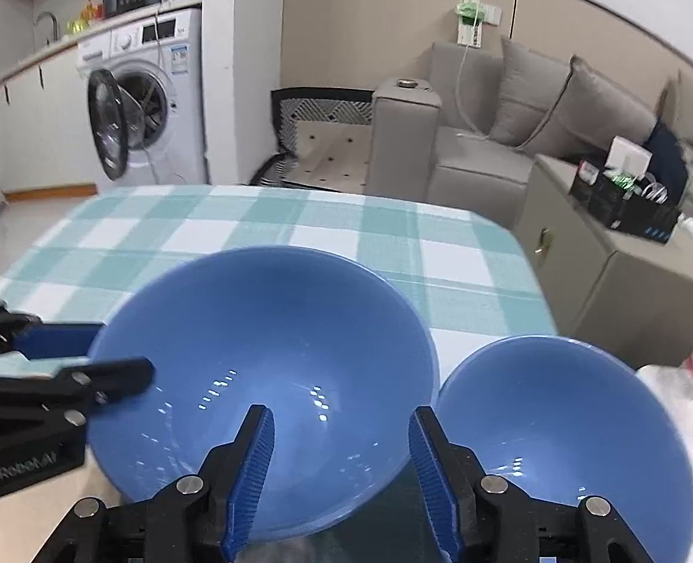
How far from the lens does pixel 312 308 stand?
0.220 metres

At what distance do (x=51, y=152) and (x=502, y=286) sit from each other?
2.204 m

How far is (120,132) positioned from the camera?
991mm

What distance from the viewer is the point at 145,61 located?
1.032m

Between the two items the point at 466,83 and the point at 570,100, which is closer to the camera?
the point at 570,100

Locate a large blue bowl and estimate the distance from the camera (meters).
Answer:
(265, 384), 0.213 meters

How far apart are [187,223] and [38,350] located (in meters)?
0.330

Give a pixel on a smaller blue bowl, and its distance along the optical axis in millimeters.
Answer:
(572,450), 179 millimeters

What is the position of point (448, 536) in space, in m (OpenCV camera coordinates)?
(0.023, 0.055, 0.063)

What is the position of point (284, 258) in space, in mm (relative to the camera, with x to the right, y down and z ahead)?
(-37, -14, 219)

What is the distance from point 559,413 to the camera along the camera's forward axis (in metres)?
0.188

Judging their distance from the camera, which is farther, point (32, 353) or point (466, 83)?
point (466, 83)

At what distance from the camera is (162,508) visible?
0.058m

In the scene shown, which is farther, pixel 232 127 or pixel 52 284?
pixel 232 127

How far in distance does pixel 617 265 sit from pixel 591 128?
34.39 inches

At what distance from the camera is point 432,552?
162mm

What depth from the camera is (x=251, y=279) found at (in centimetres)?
22.0

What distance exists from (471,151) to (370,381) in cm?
112.7

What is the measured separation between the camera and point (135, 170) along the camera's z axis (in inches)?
52.39
